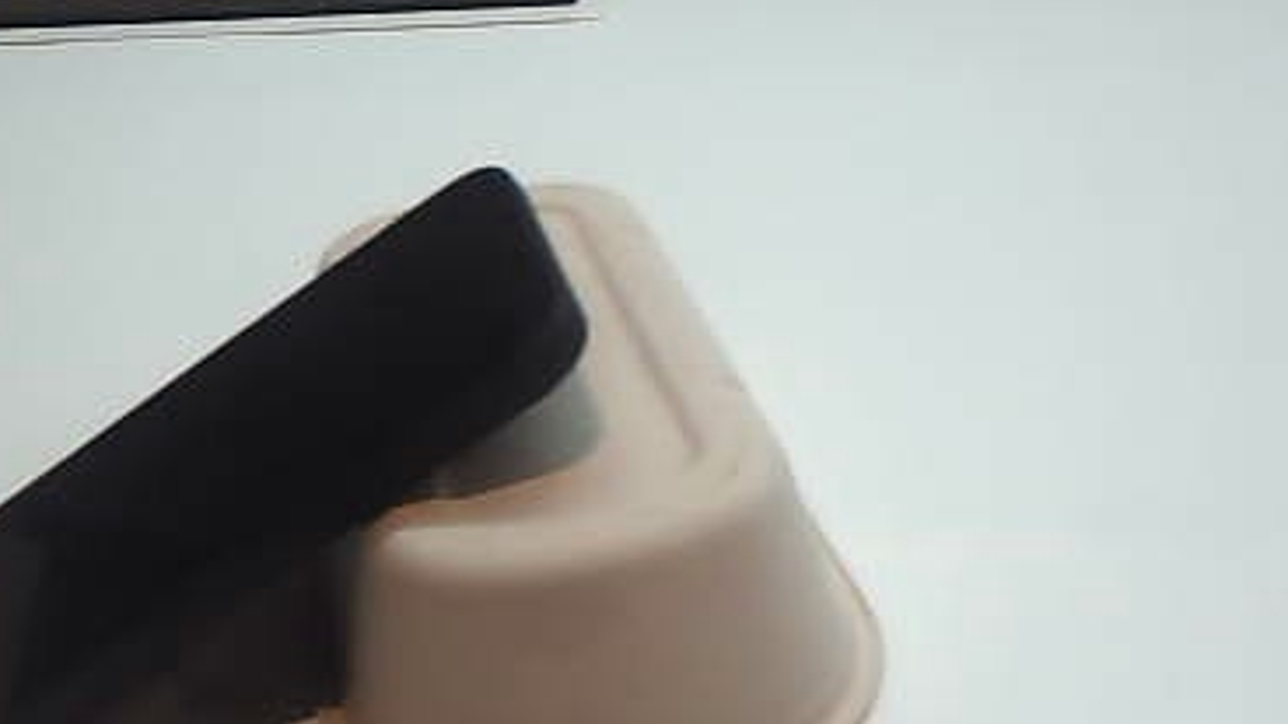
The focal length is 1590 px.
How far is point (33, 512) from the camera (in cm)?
35.2
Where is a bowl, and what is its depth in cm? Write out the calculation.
Location: (624, 631)
Edges: (438, 479), (875, 693)
Span in the image = √((875 - 438)² + (693 - 479)²) = 487 px
Actual span ≈ 9.5 cm
Depth = focal length × actual span / span in the image = 1590 × 9.5 / 487 = 31.0 cm
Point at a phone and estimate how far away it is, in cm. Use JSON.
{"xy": [239, 494], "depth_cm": 31.1}
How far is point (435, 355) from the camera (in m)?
0.311
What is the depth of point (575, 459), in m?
0.304
